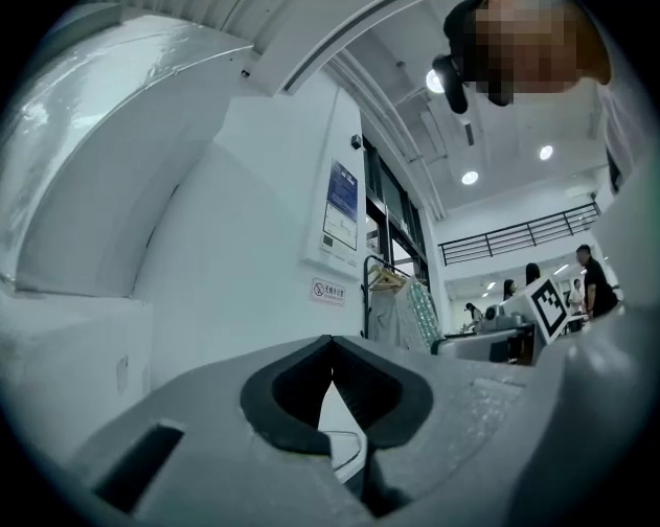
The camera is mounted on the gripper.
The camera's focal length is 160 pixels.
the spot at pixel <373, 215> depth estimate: 7.0 feet
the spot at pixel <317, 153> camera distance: 3.1 feet
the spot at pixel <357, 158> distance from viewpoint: 4.4 feet
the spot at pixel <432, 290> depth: 11.7 feet
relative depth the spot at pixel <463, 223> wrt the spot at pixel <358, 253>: 10.4 feet
